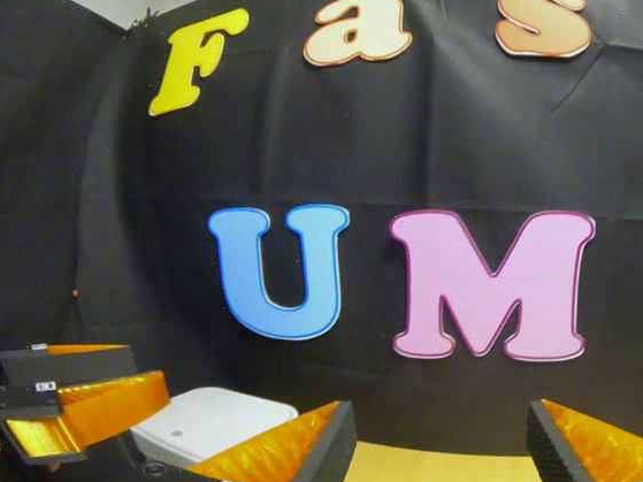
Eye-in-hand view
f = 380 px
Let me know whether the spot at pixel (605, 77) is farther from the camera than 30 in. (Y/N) N
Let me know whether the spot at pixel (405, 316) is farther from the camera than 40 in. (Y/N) N
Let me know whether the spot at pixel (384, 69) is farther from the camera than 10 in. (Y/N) Y
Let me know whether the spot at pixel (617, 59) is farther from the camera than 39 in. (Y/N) N
